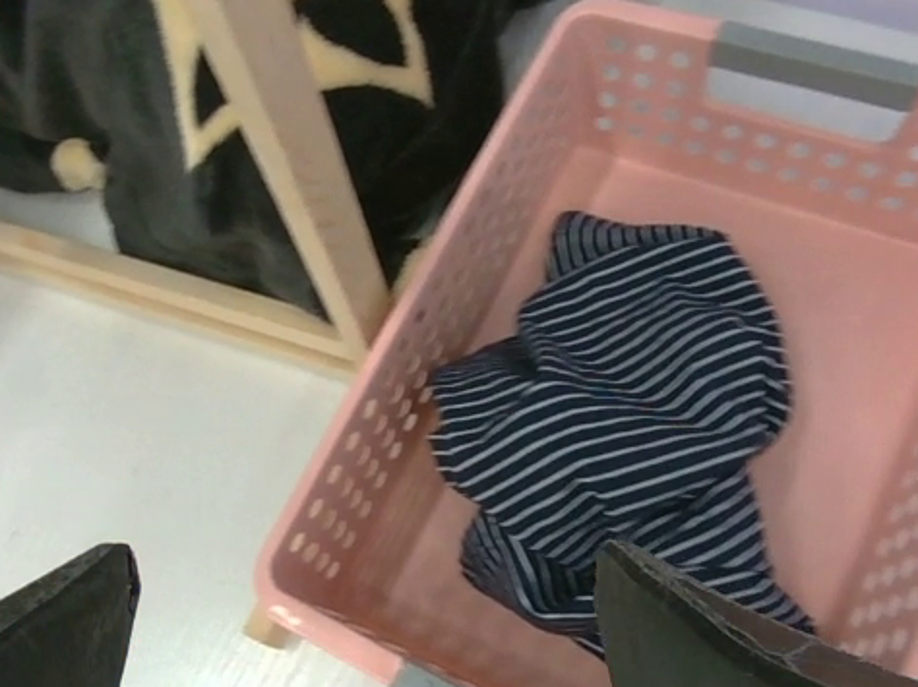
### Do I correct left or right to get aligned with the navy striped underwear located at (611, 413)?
right

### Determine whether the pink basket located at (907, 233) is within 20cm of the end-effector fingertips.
no

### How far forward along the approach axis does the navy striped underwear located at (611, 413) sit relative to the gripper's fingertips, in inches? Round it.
5

